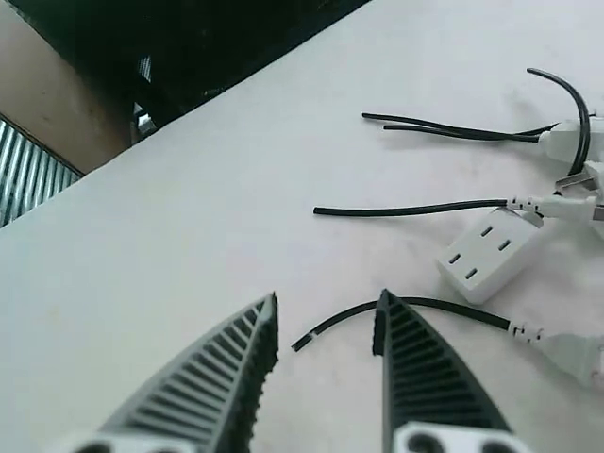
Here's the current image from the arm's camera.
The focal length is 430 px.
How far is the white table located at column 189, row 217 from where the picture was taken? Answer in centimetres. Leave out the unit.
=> 35.7
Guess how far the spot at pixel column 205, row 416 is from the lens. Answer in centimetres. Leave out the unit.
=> 8.4
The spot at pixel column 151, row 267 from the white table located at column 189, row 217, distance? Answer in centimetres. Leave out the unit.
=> 5.0
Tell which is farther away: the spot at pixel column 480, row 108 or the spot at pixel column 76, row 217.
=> spot at pixel column 76, row 217
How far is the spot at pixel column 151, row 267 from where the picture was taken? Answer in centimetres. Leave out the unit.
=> 34.2
